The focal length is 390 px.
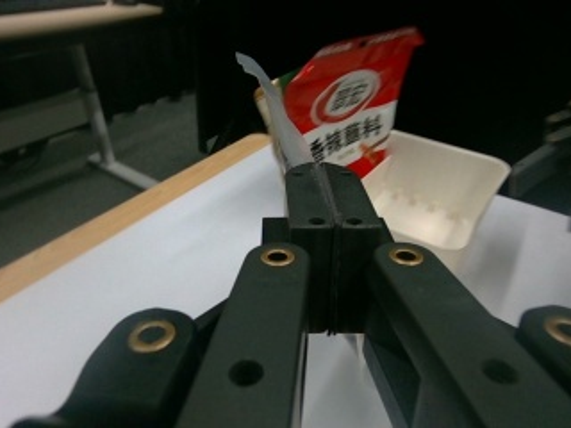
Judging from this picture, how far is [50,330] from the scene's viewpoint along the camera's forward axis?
0.349 meters

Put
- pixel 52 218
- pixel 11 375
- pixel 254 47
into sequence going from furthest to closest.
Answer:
1. pixel 52 218
2. pixel 254 47
3. pixel 11 375

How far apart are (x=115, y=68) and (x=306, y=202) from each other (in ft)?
8.370

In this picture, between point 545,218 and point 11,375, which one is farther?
point 545,218

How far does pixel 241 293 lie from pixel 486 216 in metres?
0.519

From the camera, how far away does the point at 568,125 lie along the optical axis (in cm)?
28.8

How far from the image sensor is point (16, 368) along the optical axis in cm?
31.8

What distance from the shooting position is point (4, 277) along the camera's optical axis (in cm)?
42.3

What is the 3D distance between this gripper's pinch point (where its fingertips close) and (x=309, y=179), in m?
0.007

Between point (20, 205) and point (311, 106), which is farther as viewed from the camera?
point (20, 205)

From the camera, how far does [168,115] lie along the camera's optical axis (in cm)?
247.9

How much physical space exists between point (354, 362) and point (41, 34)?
47.90 inches

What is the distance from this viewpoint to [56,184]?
5.832 ft

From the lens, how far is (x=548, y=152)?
27.4 centimetres

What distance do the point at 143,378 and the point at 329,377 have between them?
0.275 metres

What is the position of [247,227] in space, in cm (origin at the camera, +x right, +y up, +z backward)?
(-4.7, -1.6, -47.9)

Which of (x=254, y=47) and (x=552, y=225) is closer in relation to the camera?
(x=552, y=225)

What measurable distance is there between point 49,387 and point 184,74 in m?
2.683

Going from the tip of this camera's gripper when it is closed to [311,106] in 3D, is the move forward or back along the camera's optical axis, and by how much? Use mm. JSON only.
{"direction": "forward", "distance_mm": 289}

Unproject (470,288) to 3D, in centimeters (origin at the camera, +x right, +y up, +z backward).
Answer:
(19.3, -7.8, -40.1)

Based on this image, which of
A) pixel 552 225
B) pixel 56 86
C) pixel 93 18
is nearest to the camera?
pixel 552 225

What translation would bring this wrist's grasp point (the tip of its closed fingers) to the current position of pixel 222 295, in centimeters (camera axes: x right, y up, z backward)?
(-7.0, -8.5, -28.0)

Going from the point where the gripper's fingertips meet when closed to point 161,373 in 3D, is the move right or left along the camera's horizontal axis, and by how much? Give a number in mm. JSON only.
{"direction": "left", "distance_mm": 23}

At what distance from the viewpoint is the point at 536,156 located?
27.4 cm

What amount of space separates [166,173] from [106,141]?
0.991 feet

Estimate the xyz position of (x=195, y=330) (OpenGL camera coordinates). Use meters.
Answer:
(-0.014, -0.018, -0.061)

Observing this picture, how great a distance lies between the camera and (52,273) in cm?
40.7
